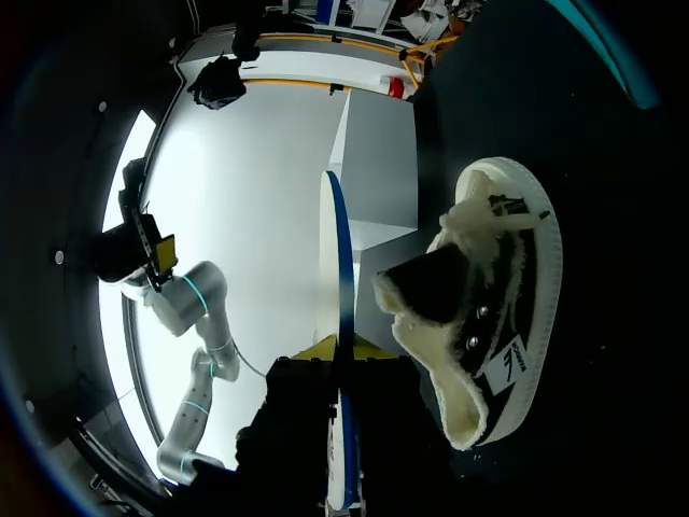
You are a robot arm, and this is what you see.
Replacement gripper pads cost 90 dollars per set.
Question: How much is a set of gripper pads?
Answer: 90 dollars

Question: What's the distance between pixel (x=474, y=199) and the shoe located at (x=490, y=312)? In cm, please. Answer in JSON.
Answer: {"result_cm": 7.6}

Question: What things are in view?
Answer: A dark shoe with a pale fuzzy lining, a thin blue and white object between the gripper's fingers, a white robot arm, a pale work surface and some clutter at the top.

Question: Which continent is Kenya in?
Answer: Kenya is in Africa.

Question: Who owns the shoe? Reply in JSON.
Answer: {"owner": null, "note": "can't tell from the photo"}

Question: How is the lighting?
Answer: It is uneven, with a bright, washed-out surface in the middle and very dark areas around it.

Question: From where this photo was taken, how far away is pixel (x=384, y=89)? In cm, please. Answer in JSON.
Answer: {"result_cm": 183.5}

